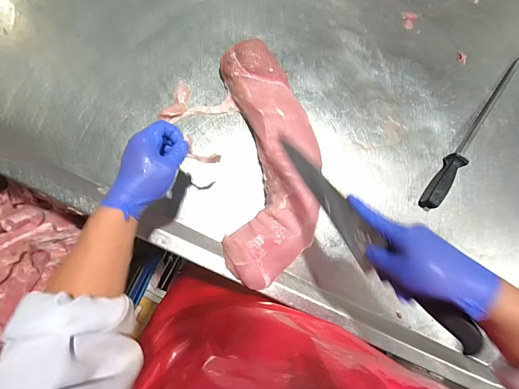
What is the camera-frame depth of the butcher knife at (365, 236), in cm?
38.7
